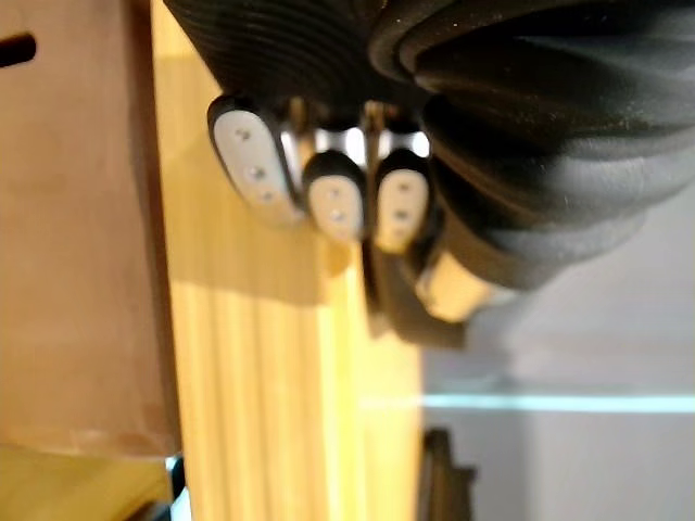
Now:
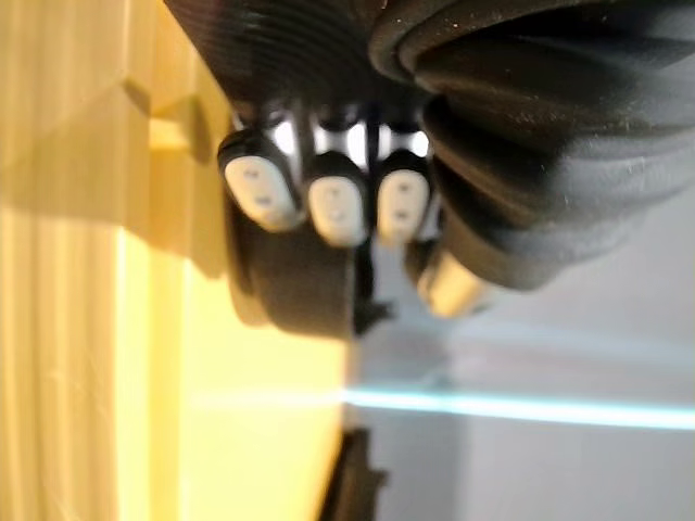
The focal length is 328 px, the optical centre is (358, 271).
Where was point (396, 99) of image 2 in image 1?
on the gripper
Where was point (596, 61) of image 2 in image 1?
on the gripper
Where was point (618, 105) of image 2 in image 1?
on the gripper
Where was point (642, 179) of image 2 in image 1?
on the gripper
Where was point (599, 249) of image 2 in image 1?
on the gripper
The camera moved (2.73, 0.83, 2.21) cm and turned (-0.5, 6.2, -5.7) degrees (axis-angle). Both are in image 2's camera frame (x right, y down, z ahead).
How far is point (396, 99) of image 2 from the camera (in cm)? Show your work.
Match in image 1: it moves with the camera, so can't triangulate
Depth ≈ 7.5 cm
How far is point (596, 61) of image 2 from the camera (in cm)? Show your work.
Match in image 1: it moves with the camera, so can't triangulate
Depth ≈ 4.4 cm
